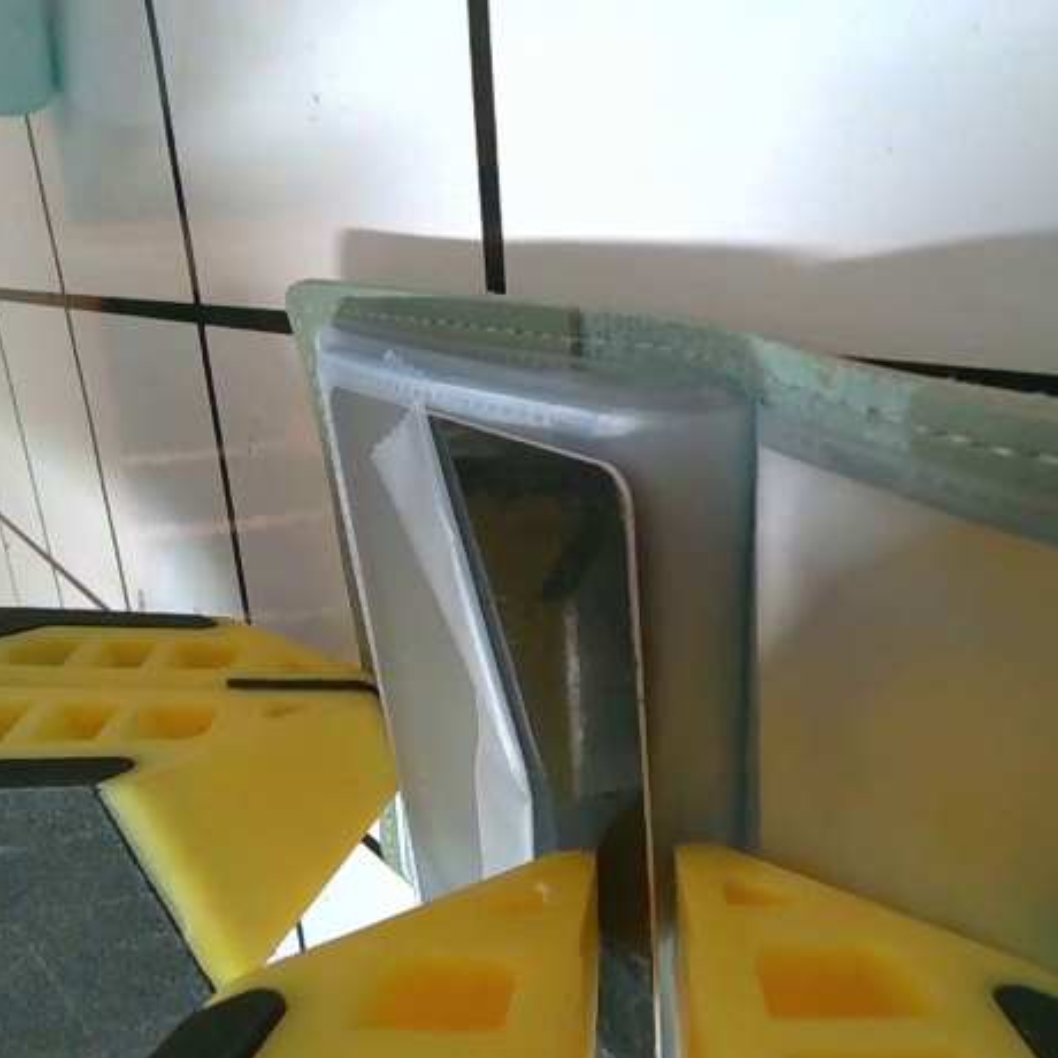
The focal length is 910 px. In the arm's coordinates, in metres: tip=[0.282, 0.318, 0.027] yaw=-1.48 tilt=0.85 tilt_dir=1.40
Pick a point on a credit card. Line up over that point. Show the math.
Credit card: at (548, 622)
Where the gripper would land: (635, 896)
Gap right in the image ~ -0.007 m
Gap up in the image ~ 0.030 m
Image right, in the arm's axes = (cos(yaw), sin(yaw)) = (cos(-1.48), sin(-1.48)) = (0.091, -0.996)
Image up, in the arm's axes = (-sin(yaw), cos(yaw)) = (0.996, 0.091)
Move = gap right * image right + gap up * image up = -0.007 * (0.091, -0.996) + 0.030 * (0.996, 0.091) = (0.029, 0.010) m
Goal = tip + move = (0.282, 0.318) + (0.029, 0.010) = (0.311, 0.328) m
Distance to move = sqrt(0.029**2 + 0.010**2) = 0.031 m
Already lined up (within 0.02 m)? 0.031 >= 0.02, so no
